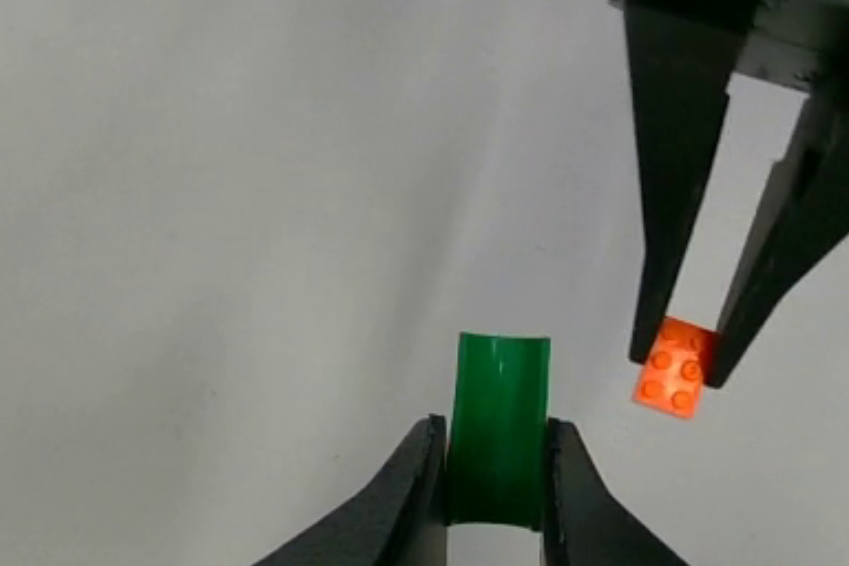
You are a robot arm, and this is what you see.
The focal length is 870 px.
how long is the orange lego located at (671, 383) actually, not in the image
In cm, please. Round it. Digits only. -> 2
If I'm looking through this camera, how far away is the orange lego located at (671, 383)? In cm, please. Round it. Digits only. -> 22
